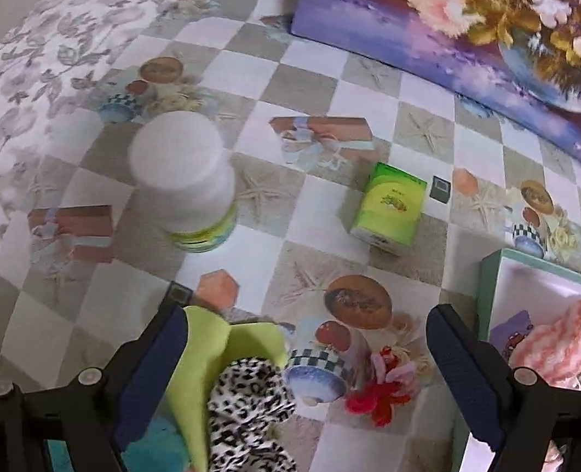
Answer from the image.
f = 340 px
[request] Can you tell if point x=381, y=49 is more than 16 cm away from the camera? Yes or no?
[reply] Yes.
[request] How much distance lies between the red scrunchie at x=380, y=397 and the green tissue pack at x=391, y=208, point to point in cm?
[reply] About 14.2 cm.
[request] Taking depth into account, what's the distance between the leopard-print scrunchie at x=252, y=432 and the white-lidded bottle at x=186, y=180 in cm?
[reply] About 14.7 cm.
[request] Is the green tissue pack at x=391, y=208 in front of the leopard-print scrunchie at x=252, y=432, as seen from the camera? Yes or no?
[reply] No.
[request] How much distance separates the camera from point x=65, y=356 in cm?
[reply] About 21.1 cm.
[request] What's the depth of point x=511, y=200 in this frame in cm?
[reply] About 29.8 cm.
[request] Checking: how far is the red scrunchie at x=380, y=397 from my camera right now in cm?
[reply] About 20.9 cm.
